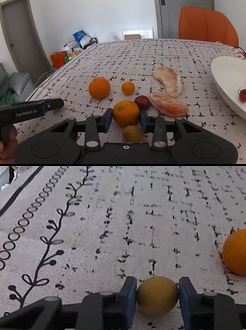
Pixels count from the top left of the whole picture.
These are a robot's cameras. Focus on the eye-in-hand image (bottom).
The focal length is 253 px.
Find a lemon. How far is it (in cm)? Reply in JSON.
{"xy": [157, 296], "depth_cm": 13.2}
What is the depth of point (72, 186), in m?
0.28
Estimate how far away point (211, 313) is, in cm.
9.7
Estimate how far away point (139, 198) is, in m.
0.28
